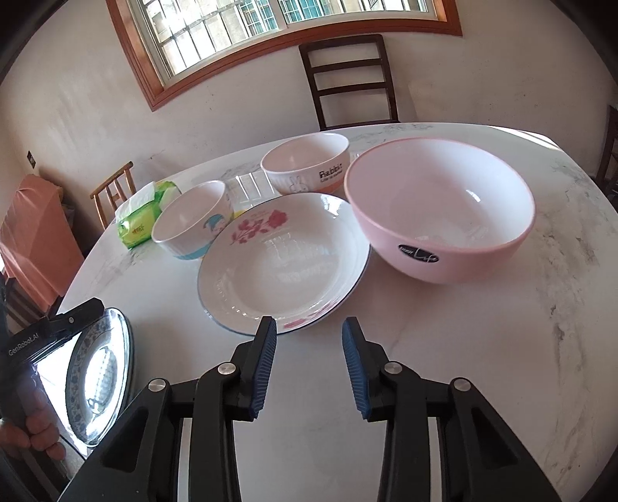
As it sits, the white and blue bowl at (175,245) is 2.5 inches tall.
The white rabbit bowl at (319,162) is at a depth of 12.6 inches.
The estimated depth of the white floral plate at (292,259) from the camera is 9.7 inches.
